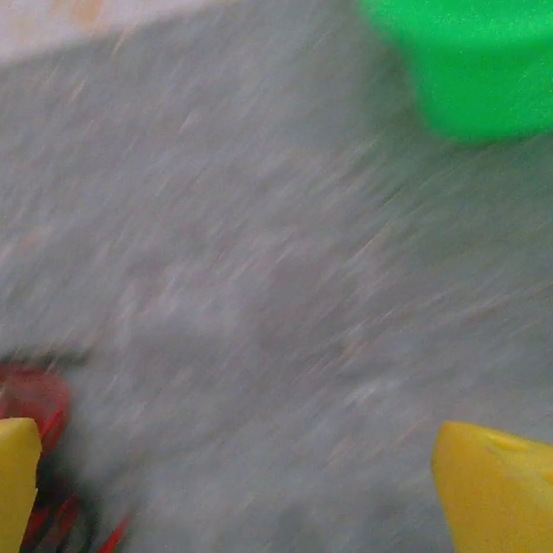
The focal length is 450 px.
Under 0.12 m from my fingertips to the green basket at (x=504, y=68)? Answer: nope
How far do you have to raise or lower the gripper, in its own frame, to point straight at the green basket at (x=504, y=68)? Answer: 0.067 m up
